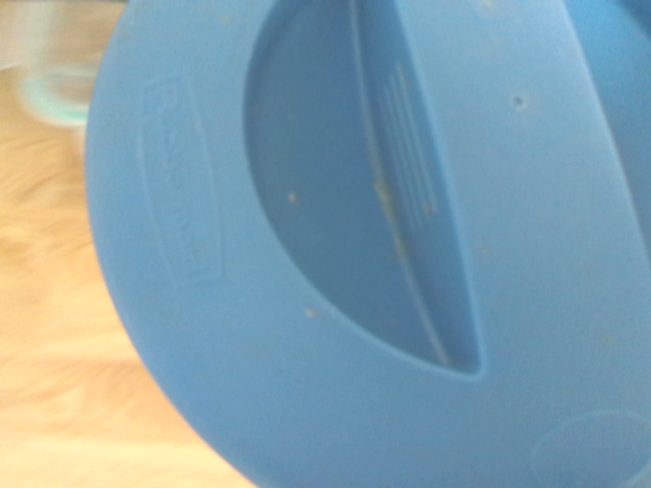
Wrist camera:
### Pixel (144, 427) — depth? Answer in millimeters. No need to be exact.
390 millimeters.

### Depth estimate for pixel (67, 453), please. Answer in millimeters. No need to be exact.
385 millimeters.

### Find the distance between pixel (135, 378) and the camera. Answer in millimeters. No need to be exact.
397 millimeters.

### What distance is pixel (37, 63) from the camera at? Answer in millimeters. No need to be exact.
402 millimeters.

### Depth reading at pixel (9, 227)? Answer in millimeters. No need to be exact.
413 millimeters.

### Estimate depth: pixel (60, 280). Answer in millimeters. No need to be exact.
407 millimeters.

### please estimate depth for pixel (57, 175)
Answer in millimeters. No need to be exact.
422 millimeters.

